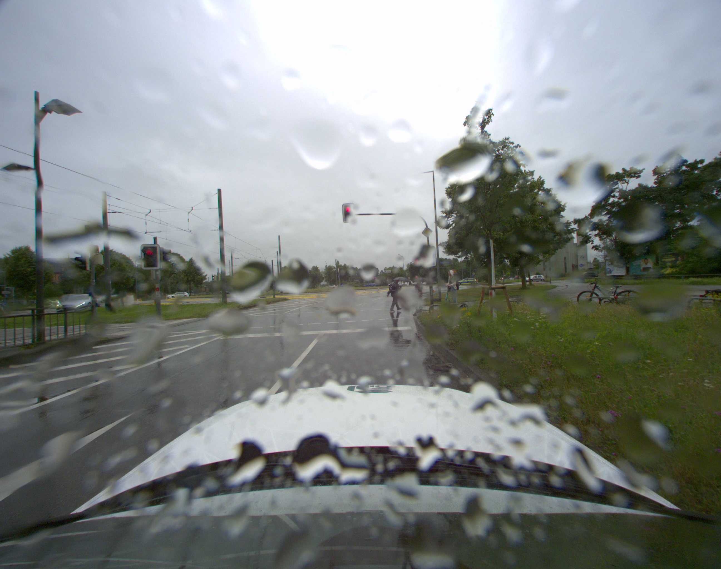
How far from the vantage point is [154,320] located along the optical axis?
12.8 metres

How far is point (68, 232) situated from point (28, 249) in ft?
227

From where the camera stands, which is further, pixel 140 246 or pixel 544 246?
pixel 544 246

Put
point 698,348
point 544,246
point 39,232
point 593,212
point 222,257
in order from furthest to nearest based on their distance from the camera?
point 593,212 → point 544,246 → point 222,257 → point 39,232 → point 698,348

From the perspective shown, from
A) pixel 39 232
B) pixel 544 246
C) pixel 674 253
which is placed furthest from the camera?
pixel 674 253

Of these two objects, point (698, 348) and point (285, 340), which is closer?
point (698, 348)

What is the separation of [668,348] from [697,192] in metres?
48.4

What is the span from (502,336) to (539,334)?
23.9 inches

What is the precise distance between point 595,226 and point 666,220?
795 cm

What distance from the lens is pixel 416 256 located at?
46.2 feet

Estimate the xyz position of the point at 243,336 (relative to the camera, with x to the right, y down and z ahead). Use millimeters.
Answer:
(-3634, 1570, 8039)

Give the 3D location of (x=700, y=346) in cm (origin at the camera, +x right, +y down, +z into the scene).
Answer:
(464, 86, 373)

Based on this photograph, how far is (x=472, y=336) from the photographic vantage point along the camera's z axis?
4.98m

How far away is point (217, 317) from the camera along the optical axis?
1304 cm

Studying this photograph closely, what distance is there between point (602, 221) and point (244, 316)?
51.4 meters

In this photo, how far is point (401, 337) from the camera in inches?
540

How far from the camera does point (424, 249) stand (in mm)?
13791

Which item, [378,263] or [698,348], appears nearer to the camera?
[698,348]

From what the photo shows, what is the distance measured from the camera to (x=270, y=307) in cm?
1691

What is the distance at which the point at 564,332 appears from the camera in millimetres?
4741

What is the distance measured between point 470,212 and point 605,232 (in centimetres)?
5022

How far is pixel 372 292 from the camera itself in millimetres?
36178

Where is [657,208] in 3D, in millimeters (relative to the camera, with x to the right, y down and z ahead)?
(38871, -9725, 35856)
